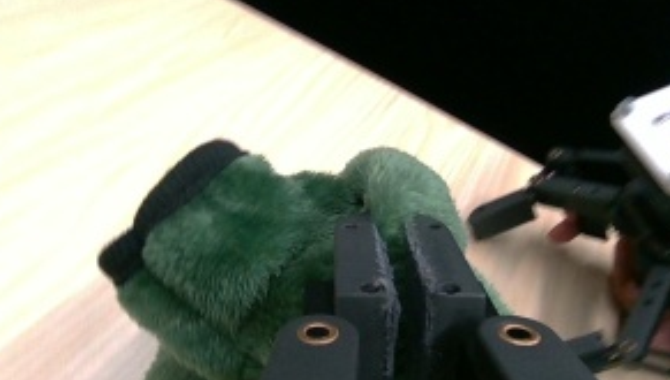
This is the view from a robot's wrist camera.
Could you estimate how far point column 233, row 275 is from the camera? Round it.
0.11 metres
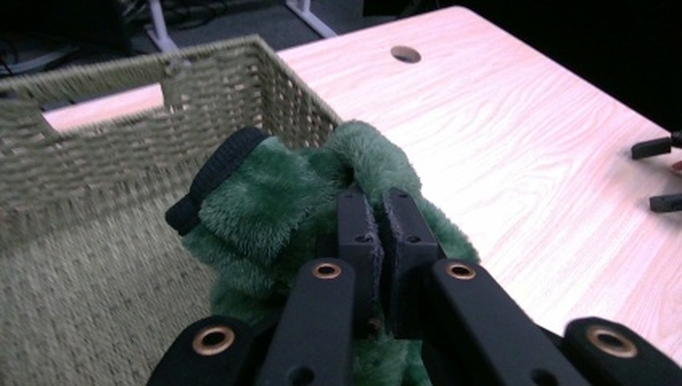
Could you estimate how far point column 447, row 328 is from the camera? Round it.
0.06 metres
